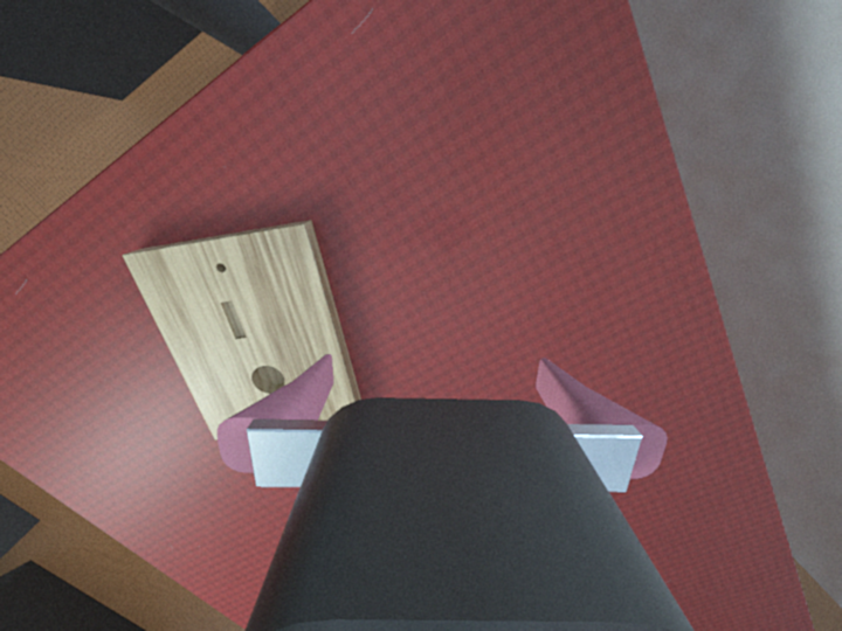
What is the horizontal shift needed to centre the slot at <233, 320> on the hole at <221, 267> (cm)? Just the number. 4.3
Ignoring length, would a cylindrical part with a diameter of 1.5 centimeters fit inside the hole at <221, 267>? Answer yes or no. no
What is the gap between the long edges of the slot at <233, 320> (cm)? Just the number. 1.0
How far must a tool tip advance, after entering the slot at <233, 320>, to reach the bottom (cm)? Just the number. 0.4
